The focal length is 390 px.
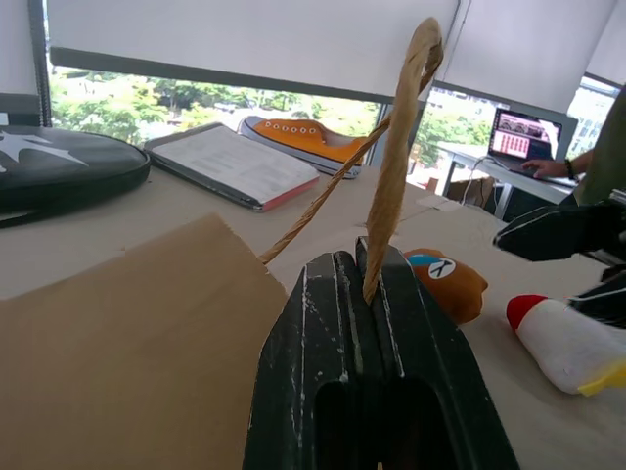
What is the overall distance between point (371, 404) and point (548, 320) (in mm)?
337

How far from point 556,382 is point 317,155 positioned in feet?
1.71

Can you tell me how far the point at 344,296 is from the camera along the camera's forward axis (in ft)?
0.23

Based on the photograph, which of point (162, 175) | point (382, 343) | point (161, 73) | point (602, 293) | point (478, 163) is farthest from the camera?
point (478, 163)

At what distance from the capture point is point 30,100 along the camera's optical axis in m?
0.64

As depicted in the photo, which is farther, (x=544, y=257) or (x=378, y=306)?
(x=544, y=257)

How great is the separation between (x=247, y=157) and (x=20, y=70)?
1.260ft

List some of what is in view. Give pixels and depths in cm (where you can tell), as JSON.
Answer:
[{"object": "laptop", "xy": [528, 137]}, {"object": "white plush toy", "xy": [562, 338], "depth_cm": 31.5}]

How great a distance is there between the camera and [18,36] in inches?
22.69

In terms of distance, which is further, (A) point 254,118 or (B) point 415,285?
(A) point 254,118

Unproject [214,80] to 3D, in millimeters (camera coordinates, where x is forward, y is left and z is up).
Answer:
(864, 220, 347)

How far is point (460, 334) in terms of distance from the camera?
0.06 m

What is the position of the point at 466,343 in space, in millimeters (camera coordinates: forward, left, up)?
(62, -24, -17)

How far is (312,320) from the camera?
6.5 cm

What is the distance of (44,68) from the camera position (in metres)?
0.63

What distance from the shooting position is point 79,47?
0.65 metres

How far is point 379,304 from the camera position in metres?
0.07

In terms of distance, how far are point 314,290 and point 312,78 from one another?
109.0 cm
